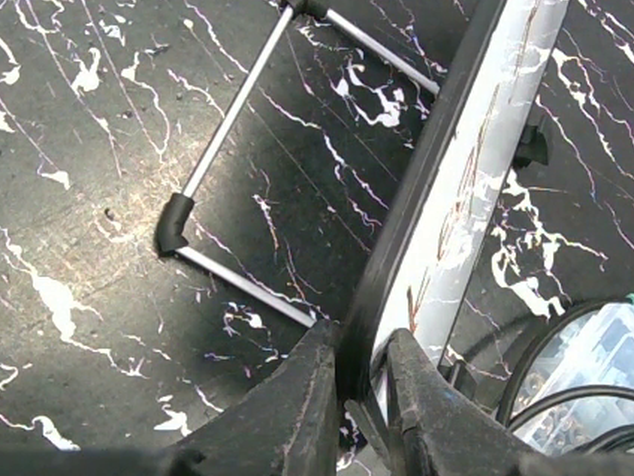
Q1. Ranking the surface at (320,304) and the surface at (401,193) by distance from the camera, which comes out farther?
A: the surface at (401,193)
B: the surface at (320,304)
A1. B

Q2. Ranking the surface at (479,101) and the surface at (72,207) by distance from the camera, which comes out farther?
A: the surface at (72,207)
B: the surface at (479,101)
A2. A

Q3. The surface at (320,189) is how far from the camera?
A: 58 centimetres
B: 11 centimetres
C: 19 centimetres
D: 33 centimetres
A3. D

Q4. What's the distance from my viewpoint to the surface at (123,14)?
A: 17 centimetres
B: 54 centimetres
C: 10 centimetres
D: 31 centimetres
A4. D

